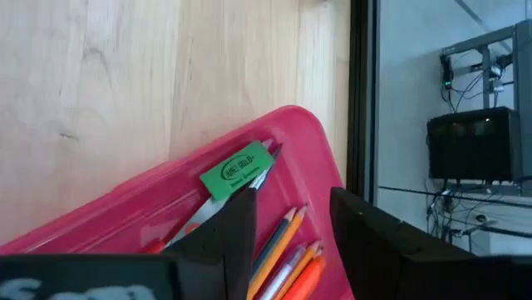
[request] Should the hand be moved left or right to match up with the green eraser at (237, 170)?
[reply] left
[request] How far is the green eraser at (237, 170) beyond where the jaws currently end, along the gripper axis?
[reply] 5.3 centimetres
